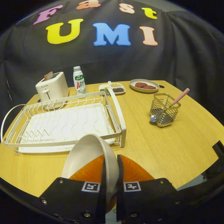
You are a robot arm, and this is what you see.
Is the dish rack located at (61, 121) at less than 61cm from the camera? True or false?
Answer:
True.
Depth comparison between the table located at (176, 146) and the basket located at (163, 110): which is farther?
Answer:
The basket.
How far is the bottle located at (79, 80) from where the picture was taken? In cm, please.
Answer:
46.0cm.
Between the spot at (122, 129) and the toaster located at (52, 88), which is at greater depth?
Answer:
The toaster located at (52, 88).
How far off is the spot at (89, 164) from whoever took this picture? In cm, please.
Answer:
10.6cm.
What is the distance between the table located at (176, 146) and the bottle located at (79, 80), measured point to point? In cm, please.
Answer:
51.1cm.
